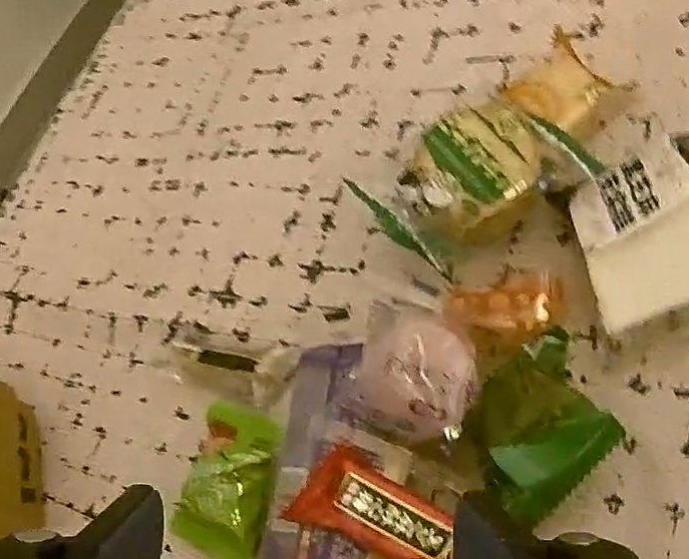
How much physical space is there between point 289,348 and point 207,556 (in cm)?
9.4

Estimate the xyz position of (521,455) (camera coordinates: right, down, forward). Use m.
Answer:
(0.053, 0.052, 0.215)

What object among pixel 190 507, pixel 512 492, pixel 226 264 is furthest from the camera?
pixel 226 264

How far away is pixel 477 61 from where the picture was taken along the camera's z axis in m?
0.36

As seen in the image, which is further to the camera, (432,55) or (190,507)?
(432,55)

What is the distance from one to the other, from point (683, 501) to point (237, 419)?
0.568 feet

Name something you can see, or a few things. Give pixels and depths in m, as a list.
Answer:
- light green sachet (226, 488): 0.275 m
- dark green packet (547, 443): 0.211 m
- red wrapped bar (381, 528): 0.221 m
- round green-and-gold pack (481, 162): 0.273 m
- barcode (630, 194): 0.251 m

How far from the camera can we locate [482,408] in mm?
234

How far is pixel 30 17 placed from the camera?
1.45 metres

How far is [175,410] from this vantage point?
1.086ft

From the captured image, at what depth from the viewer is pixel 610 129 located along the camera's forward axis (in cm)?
30.0

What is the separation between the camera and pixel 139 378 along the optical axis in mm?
352

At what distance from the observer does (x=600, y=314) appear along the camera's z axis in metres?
0.24

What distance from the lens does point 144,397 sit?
0.34 metres

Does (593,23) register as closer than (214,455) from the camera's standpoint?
No

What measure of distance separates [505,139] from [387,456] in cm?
12.4

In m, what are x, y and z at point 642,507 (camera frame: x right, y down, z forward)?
(0.094, 0.070, 0.214)

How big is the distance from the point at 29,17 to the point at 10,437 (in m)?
1.40
